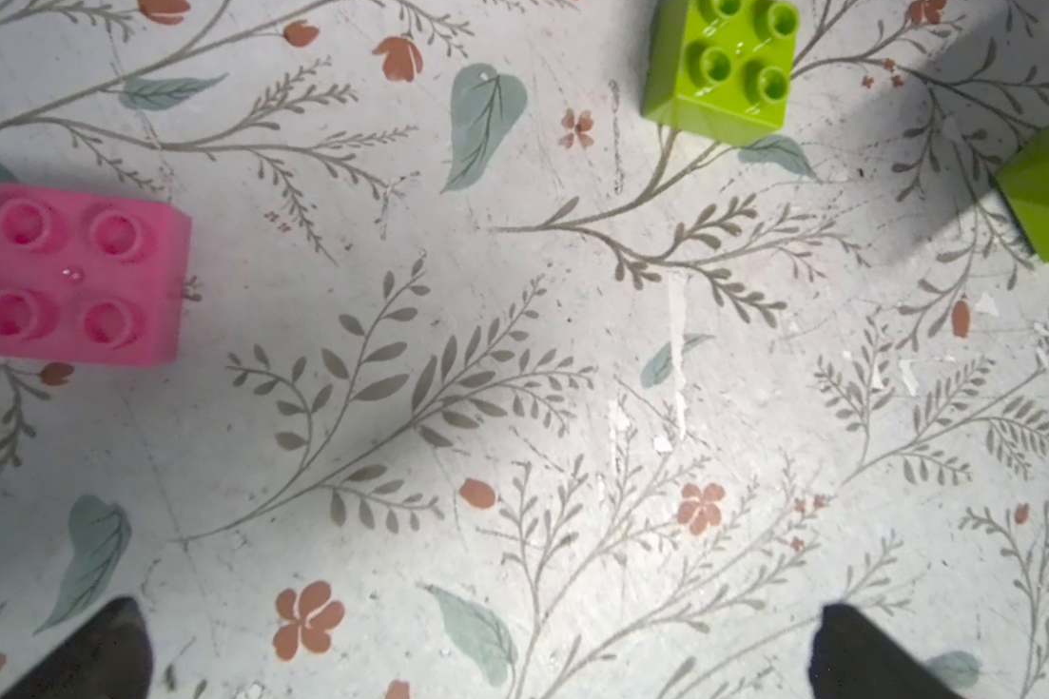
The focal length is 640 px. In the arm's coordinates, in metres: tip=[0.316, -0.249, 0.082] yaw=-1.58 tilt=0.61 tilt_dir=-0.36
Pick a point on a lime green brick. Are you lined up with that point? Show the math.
Lime green brick: pixel (726, 34)
Going straight down, the gripper lands at: (439, 521)
Error right in the picture: about 0.069 m
Error up in the picture: about 0.115 m
Picture right, in the arm's axes = (cos(yaw), sin(yaw)) = (cos(-1.58), sin(-1.58)) = (-0.009, -1.000)
Picture up, in the arm's axes = (-sin(yaw), cos(yaw)) = (1.000, -0.009)
Move = error right * picture right + error up * picture up = 0.069 * (-0.009, -1.000) + 0.115 * (1.000, -0.009) = (0.114, -0.070) m
New position = tip + move = (0.316, -0.249) + (0.114, -0.070) = (0.430, -0.319) m
Length of the move = sqrt(0.114^2 + (-0.070)^2) = 0.134 m
Lined up (within 0.02 m)? 0.134 >= 0.02, so no
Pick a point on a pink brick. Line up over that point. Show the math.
Pink brick: pixel (86, 268)
Going straight down, the gripper lands at: (439, 521)
Error right in the picture: about -0.074 m
Error up in the picture: about 0.055 m
Picture right, in the arm's axes = (cos(yaw), sin(yaw)) = (cos(-1.58), sin(-1.58)) = (-0.009, -1.000)
Picture up, in the arm's axes = (-sin(yaw), cos(yaw)) = (1.000, -0.009)
Move = error right * picture right + error up * picture up = -0.074 * (-0.009, -1.000) + 0.055 * (1.000, -0.009) = (0.056, 0.074) m
New position = tip + move = (0.316, -0.249) + (0.056, 0.074) = (0.372, -0.175) m
Length of the move = sqrt(0.056^2 + 0.074^2) = 0.093 m
Lined up to begin with (within 0.02 m)? 0.093 >= 0.02, so no
